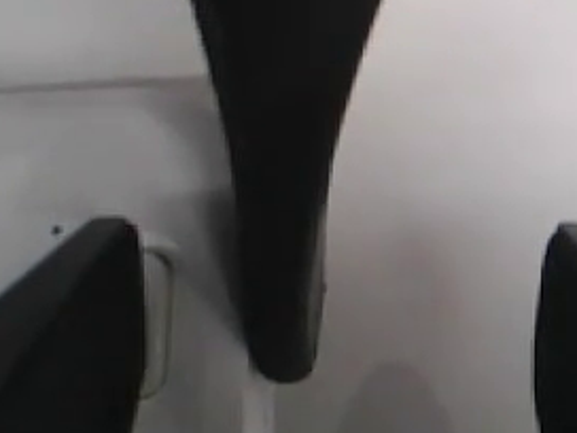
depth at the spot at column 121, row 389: 114 mm.
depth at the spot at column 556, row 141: 165 mm.
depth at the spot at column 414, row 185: 166 mm.
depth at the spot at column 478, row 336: 160 mm.
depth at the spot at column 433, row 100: 169 mm.
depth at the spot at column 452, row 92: 169 mm.
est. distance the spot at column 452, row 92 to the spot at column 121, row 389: 80 mm.
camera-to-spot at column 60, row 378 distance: 93 mm.
